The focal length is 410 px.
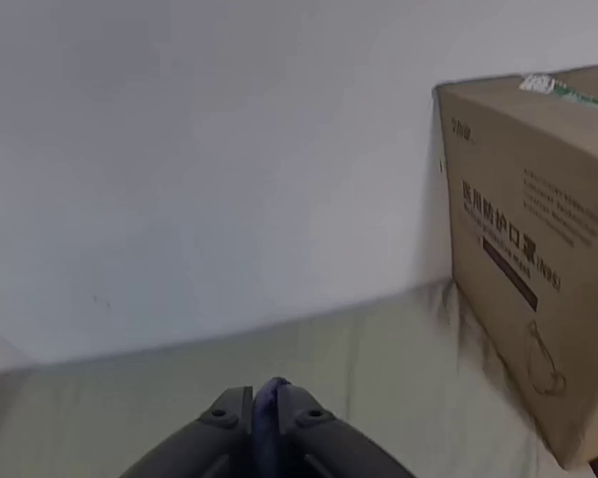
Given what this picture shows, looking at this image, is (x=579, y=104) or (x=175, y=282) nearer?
(x=579, y=104)

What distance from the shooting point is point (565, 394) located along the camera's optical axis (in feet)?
1.729

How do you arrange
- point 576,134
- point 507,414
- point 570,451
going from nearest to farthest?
point 576,134 → point 570,451 → point 507,414

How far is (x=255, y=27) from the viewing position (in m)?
0.732

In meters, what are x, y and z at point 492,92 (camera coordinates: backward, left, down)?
(-0.711, -0.386, -0.283)

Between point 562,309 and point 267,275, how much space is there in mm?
663

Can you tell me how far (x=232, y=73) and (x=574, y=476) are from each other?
3.202 feet

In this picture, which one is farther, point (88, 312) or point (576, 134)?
point (88, 312)

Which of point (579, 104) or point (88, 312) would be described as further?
point (88, 312)

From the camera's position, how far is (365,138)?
859mm

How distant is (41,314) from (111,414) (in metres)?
0.381

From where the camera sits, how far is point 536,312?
0.605 m

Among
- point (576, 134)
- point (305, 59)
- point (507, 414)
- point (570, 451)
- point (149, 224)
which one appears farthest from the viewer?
point (149, 224)

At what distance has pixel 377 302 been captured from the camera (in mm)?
1030

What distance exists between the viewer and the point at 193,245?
36.76 inches

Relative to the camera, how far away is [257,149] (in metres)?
0.847

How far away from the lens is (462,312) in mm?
915

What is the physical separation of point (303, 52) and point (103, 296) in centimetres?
77.9

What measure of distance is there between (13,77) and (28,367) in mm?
891

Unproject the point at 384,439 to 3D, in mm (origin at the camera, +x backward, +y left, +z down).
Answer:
(-679, -162, 365)

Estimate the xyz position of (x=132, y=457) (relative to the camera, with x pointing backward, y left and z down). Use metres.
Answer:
(-0.729, 0.341, 0.467)

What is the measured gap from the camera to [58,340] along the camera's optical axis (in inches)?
40.91

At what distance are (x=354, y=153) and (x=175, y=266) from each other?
500 mm
